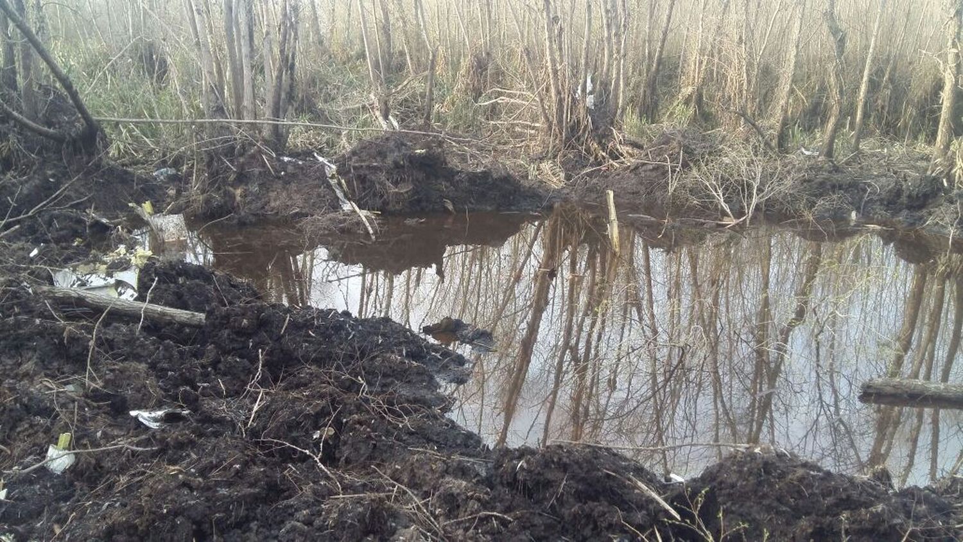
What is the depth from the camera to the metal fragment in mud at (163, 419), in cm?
361.1
